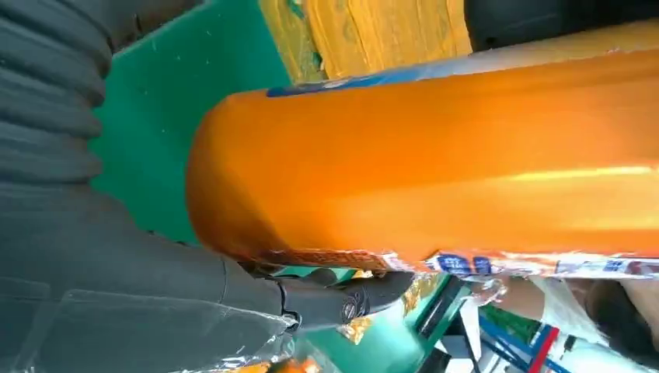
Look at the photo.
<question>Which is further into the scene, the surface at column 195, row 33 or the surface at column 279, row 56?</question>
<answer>surface at column 279, row 56</answer>
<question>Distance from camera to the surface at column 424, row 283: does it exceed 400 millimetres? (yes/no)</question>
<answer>Yes.</answer>
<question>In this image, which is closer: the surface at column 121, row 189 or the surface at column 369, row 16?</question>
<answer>surface at column 121, row 189</answer>
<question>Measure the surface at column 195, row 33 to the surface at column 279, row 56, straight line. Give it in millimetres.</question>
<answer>63</answer>
